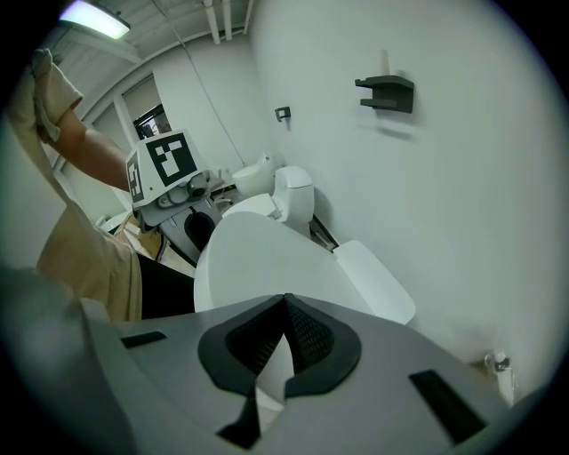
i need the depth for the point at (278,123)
137.9 centimetres, roughly.

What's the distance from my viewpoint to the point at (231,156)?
204.2 centimetres, roughly.

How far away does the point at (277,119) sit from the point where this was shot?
The depth is 110.8 centimetres.

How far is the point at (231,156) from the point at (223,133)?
It's about 40.3 centimetres.

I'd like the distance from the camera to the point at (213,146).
It's about 184.3 centimetres away.

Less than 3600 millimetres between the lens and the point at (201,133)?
Yes.

